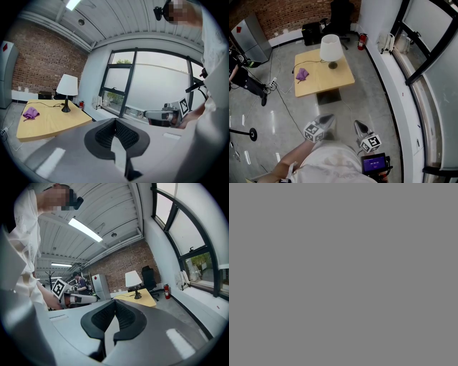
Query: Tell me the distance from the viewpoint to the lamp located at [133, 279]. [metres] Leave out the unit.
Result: 0.61
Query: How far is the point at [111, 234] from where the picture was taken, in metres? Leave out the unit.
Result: 2.02
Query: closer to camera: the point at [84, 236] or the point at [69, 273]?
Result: point at [84, 236]
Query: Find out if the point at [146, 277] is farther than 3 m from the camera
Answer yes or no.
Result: no
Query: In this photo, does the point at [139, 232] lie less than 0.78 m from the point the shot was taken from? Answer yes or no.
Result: no
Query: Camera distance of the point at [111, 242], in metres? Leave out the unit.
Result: 2.56
